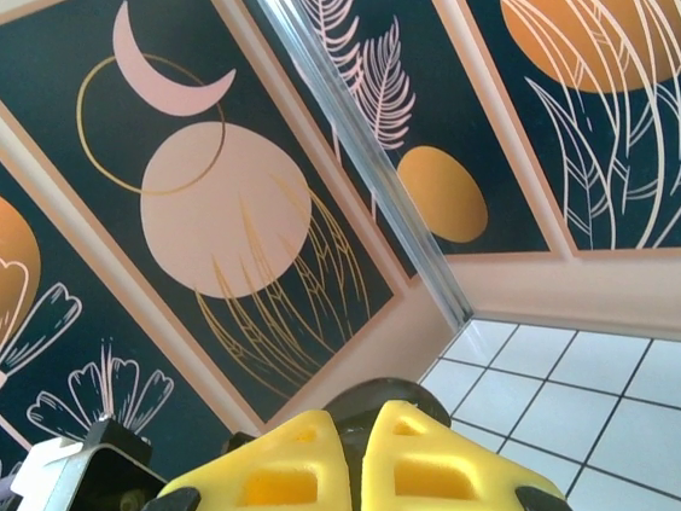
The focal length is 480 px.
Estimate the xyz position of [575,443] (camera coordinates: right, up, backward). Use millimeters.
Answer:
(266, -213, -529)

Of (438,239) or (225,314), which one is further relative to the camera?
(438,239)

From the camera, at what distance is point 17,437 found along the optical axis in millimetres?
551

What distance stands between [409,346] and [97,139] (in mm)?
591

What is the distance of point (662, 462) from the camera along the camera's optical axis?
0.461 metres

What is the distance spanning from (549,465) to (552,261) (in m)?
0.287

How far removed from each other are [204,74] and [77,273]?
0.320 m

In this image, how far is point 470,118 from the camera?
631 millimetres

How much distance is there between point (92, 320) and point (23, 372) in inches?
3.61

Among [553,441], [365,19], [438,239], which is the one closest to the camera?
[553,441]

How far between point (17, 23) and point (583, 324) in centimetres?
82.6

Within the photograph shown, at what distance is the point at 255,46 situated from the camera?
0.716 m

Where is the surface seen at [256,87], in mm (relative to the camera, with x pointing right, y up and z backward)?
(-126, 251, -717)

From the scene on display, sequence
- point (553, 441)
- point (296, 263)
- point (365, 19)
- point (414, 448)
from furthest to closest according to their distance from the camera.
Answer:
point (296, 263), point (365, 19), point (553, 441), point (414, 448)

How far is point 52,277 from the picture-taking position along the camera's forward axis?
0.573 metres

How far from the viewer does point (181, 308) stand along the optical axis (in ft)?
2.145

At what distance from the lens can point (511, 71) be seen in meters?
0.549

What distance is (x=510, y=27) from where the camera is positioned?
0.517 meters

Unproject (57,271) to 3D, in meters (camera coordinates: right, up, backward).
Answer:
(-0.342, -0.019, -0.575)

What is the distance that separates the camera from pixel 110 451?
0.140 m

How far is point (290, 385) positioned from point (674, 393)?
0.499 meters

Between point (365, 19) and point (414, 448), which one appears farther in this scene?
point (365, 19)

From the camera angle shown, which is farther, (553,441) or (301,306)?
(301,306)
